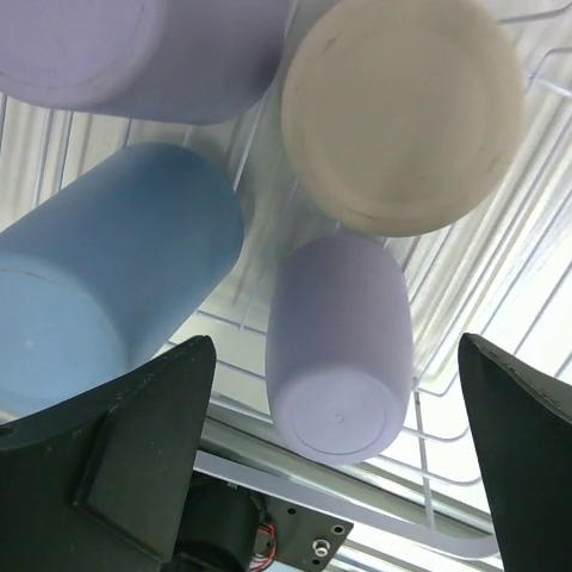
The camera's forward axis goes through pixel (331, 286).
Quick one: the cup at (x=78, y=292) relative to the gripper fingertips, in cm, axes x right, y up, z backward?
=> -7.5, 1.7, 1.4
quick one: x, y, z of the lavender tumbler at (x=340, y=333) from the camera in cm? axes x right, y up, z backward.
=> 0.3, -1.8, -18.6
